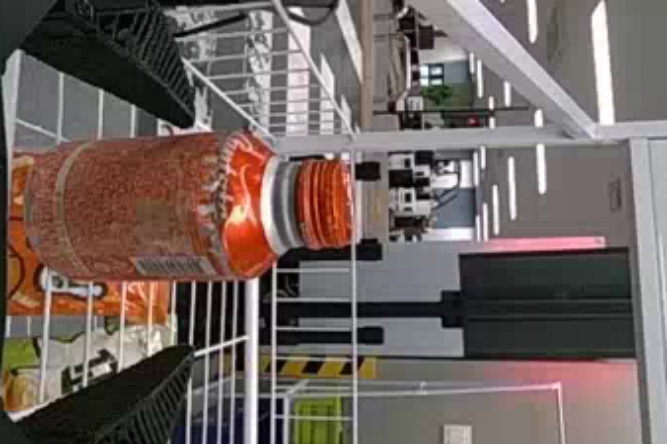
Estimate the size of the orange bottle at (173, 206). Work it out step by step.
Actual size ≈ 12.9 cm
Endpoints: (26, 206), (350, 206)
Size in pixels = 350 − 26 = 324 px
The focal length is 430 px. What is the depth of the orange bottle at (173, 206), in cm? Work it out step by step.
Depth = focal length × actual size / size in pixels = 430 × 12.9 / 324 = 17.1 cm
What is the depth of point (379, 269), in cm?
189.3
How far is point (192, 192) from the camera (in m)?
0.160
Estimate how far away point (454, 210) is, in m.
8.777
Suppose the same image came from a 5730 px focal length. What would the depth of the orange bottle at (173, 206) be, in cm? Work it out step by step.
Depth = focal length × actual size / size in pixels = 5730 × 12.9 / 324 = 228.1 cm
